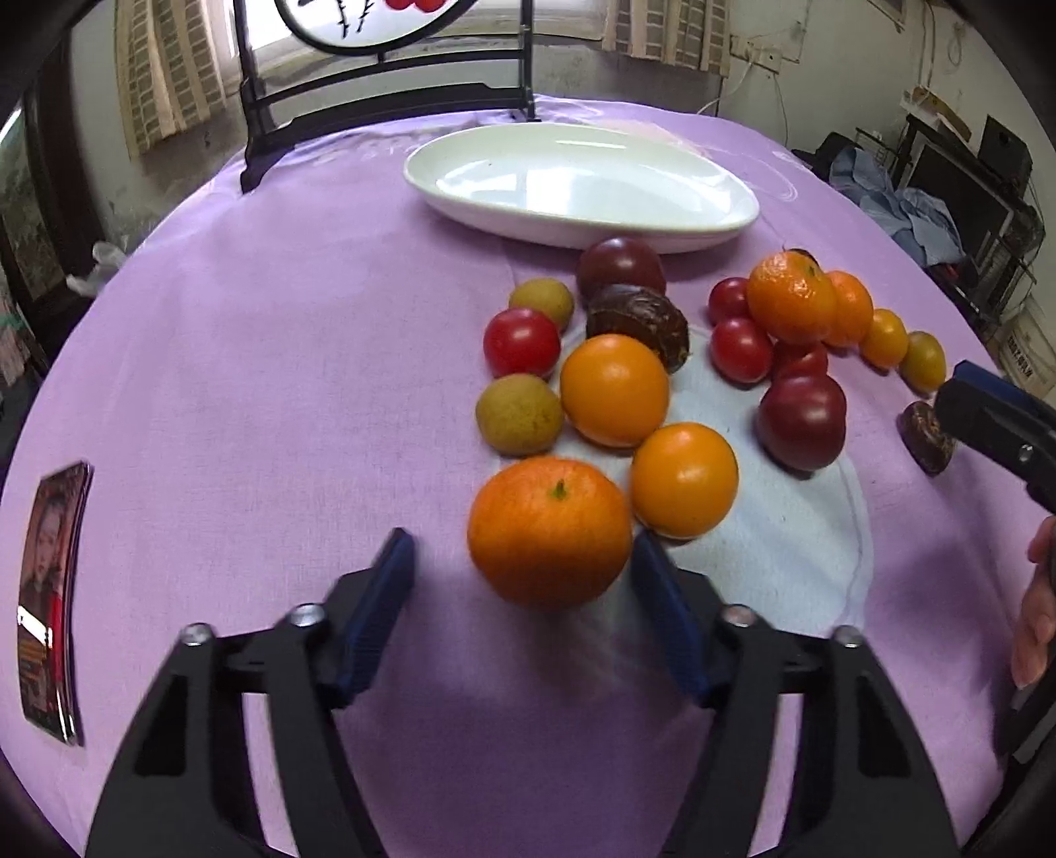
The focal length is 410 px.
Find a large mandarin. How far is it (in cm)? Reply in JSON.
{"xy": [550, 532], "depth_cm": 9.2}
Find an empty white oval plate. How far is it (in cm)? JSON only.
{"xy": [581, 179], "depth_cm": 27.8}
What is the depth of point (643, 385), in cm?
12.5
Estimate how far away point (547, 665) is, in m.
0.102
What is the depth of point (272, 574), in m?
0.112
